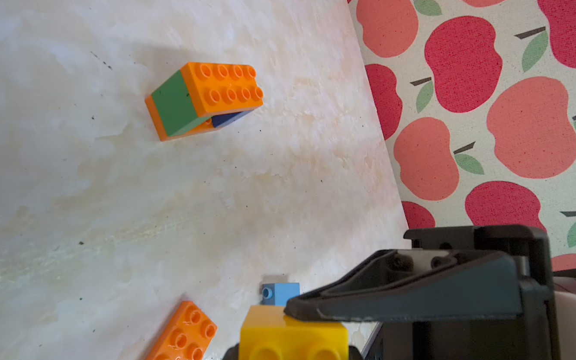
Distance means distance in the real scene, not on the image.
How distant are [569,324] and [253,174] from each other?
248 millimetres

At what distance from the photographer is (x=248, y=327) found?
0.262 ft

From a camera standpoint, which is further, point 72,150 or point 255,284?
point 255,284

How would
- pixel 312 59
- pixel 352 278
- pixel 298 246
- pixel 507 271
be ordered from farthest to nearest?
pixel 312 59 → pixel 298 246 → pixel 352 278 → pixel 507 271

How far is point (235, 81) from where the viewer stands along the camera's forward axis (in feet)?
0.729

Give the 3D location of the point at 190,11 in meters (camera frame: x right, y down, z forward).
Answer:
(-0.093, -0.149, 0.286)

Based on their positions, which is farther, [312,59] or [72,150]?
[312,59]

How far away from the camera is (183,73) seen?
194mm

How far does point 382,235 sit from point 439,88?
358mm

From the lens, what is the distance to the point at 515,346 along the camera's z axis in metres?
0.095

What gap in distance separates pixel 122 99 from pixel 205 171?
78 millimetres

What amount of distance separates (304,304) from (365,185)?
46.2cm

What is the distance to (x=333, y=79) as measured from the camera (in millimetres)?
525

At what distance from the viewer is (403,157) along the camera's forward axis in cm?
73.2

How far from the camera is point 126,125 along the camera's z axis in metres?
0.208

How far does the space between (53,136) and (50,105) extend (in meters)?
0.018

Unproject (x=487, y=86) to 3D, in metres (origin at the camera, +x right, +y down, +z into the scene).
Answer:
(0.421, -0.183, 0.617)

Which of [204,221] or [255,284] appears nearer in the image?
[204,221]

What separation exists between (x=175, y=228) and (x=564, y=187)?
720mm

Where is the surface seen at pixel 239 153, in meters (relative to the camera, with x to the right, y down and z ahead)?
(-0.049, -0.024, 0.291)

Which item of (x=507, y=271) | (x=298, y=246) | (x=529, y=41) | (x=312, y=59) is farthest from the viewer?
(x=529, y=41)

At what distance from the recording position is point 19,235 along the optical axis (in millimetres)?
149

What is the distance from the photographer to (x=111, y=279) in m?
0.176
